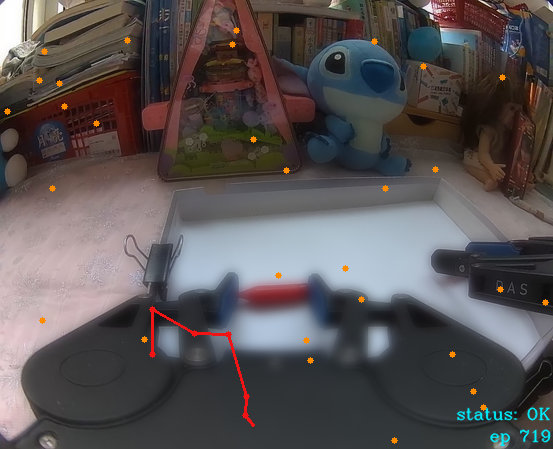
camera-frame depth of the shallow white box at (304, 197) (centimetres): 24.5
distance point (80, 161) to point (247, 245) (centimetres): 33.1
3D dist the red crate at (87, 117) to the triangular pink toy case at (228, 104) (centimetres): 24.7
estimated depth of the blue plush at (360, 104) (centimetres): 28.3
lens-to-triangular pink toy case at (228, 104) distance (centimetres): 27.9
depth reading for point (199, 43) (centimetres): 22.0
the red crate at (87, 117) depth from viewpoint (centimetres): 30.6
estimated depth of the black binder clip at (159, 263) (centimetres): 14.3
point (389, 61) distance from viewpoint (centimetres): 25.9
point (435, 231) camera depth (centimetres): 23.1
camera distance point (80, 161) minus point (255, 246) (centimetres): 11.4
